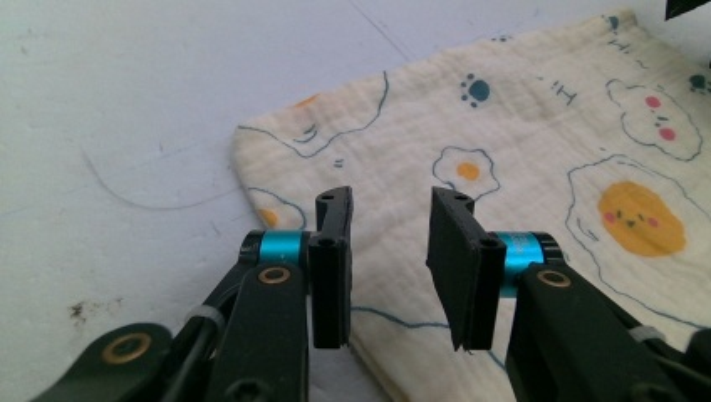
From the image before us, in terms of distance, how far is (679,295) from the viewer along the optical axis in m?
0.147

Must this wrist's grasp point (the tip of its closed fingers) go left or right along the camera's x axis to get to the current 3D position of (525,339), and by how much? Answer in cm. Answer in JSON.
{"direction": "right", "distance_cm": 2.2}

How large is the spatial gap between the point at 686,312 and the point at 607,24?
207 mm

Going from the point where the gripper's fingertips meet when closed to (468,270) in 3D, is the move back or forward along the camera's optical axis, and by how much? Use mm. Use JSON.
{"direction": "back", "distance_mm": 39}

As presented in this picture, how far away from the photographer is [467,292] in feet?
0.244

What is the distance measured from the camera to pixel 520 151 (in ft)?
0.554

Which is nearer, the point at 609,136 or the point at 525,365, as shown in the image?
the point at 525,365

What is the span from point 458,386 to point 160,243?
10.2cm

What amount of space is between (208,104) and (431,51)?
119 millimetres

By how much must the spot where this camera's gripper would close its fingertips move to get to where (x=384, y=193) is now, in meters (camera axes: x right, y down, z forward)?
(0.002, -0.010, 0.027)

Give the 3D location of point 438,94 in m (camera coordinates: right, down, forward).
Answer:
(0.040, -0.052, 0.177)

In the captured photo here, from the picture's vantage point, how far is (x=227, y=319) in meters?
0.068

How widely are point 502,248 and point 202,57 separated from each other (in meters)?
0.148

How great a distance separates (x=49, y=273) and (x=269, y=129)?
0.084 m

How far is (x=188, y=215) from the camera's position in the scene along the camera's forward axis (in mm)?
120

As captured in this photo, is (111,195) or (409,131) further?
(409,131)

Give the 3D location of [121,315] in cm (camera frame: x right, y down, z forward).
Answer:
(-6.6, 3.2, 10.1)

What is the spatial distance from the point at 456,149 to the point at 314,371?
0.107 metres

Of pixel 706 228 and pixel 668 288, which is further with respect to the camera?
pixel 706 228

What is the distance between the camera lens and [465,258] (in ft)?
0.248

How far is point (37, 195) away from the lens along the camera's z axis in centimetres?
11.3

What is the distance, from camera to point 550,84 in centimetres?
20.4

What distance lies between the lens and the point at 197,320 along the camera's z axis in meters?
0.063

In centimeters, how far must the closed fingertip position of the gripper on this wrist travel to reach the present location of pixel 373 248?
1.7

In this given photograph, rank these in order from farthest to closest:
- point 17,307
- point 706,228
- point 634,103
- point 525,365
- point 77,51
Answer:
1. point 634,103
2. point 706,228
3. point 77,51
4. point 17,307
5. point 525,365

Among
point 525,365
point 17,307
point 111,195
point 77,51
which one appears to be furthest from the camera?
point 77,51

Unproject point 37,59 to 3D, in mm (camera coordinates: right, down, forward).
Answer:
(-123, -55, 140)
